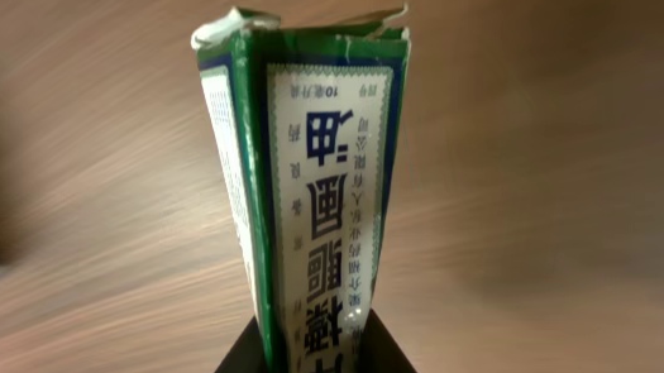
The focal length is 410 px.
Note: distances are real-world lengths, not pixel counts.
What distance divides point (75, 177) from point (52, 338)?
0.101m

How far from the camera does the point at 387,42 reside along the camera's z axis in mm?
60

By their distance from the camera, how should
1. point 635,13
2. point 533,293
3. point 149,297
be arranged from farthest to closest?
1. point 149,297
2. point 533,293
3. point 635,13

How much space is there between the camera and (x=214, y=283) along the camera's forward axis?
184mm

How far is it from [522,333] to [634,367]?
3.4cm

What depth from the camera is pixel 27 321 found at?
0.233m

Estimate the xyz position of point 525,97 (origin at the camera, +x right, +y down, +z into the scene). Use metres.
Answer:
(0.061, -0.028, 0.131)

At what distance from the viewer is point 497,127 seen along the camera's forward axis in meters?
0.135

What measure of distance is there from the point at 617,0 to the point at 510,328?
109 mm

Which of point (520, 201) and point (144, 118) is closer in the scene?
point (520, 201)

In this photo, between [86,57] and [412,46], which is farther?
[86,57]

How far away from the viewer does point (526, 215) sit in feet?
0.452

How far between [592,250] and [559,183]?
2.4 cm

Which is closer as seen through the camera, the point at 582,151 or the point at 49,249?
the point at 582,151

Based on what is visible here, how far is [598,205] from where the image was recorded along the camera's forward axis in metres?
0.131

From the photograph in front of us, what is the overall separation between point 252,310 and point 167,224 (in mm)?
55

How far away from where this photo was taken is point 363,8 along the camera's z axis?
0.141m

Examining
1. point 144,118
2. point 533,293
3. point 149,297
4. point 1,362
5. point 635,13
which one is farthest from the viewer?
point 1,362

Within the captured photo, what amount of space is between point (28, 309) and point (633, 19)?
12.13 inches

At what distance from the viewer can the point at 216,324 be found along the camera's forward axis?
0.188 metres

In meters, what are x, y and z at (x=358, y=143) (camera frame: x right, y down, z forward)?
(0.004, -0.006, 0.062)

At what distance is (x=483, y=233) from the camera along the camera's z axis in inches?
5.64

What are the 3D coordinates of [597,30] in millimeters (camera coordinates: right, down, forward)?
(78, -46, 122)
